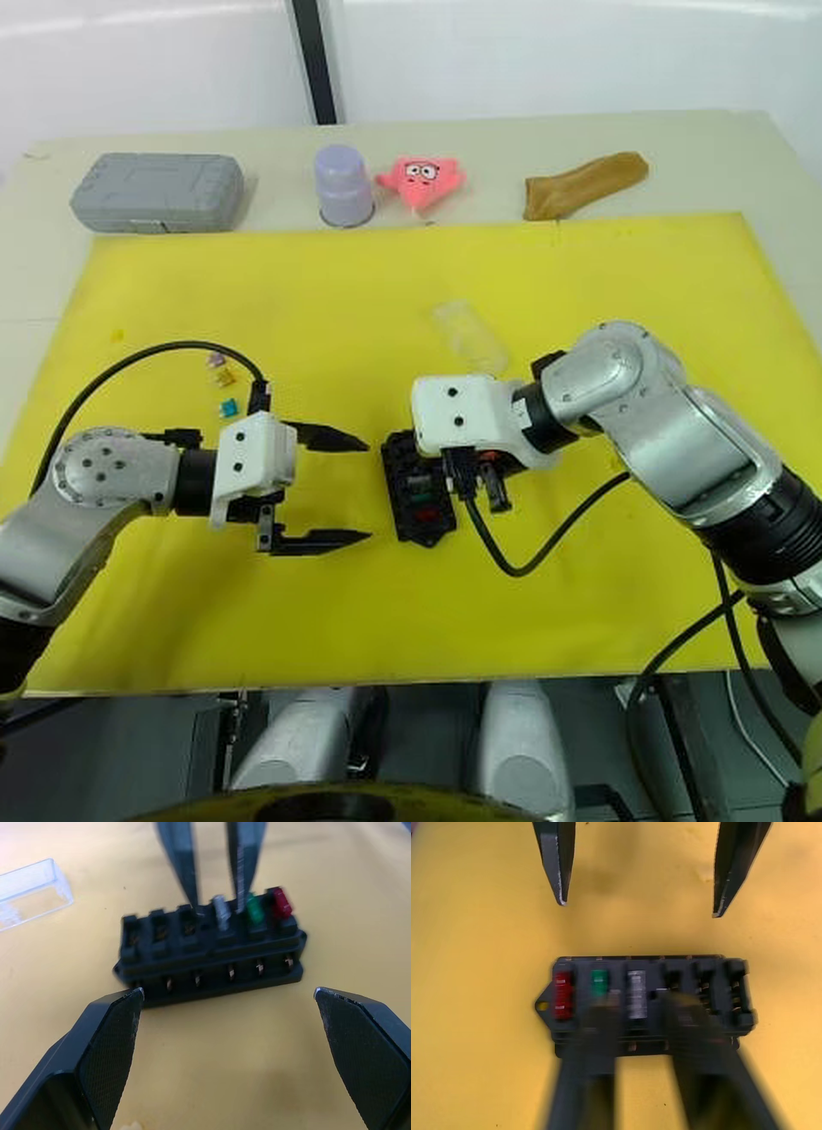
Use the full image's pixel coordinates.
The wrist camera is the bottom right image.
**Question:** From the camera, how far is the white fuse at pixel <636, 994>?
**Answer:** 11 centimetres

**Question:** How distant is the white fuse at pixel <636, 994> from the red fuse at pixel <562, 996>?
**Answer:** 3 centimetres

**Question:** What is the real-world size of the white fuse at pixel <636, 994> at its longest?
**Answer:** 2 centimetres

